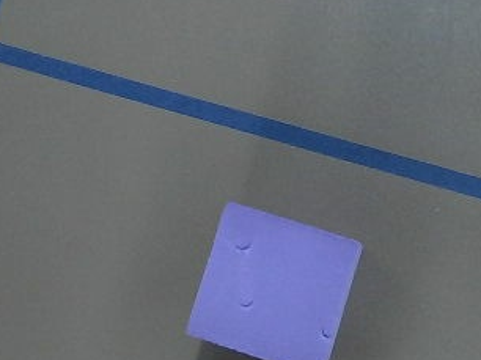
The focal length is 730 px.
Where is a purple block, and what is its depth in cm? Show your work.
Location: (272, 296)
Endpoints: (207, 268), (343, 310)
Span in pixels = √((343 - 207)² + (310 - 268)²) = 142 px
Actual span ≈ 6.2 cm
Depth = focal length · actual span / span in pixels = 730 · 6.2 / 142 = 31.9 cm
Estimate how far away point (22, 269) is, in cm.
38.5
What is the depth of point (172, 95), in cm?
38.3
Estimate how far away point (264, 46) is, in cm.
38.0
